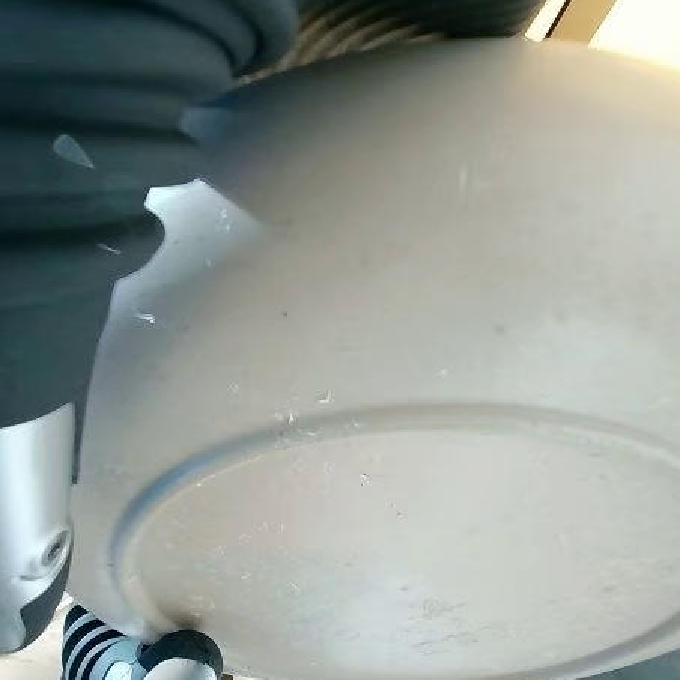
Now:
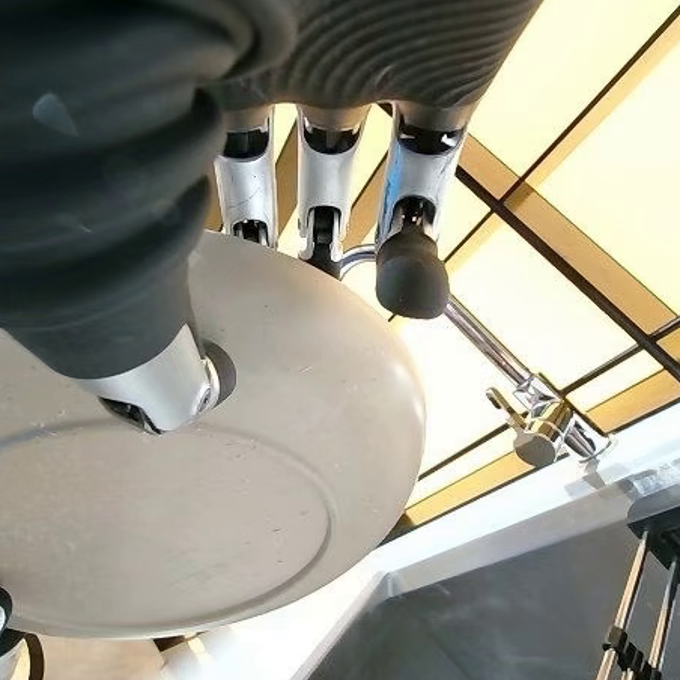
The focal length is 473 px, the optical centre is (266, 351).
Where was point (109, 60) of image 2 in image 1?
on the gripper
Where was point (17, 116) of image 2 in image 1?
on the gripper
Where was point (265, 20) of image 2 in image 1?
on the gripper
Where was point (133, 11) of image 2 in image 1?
on the gripper
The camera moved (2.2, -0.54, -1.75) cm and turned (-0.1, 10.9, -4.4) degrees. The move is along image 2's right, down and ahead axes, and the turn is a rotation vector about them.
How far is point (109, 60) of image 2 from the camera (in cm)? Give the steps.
Same point in image 1: it moves with the camera, so can't triangulate
Depth ≈ 4.4 cm
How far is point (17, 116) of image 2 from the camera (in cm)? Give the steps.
Same point in image 1: it moves with the camera, so can't triangulate
Depth ≈ 4.3 cm
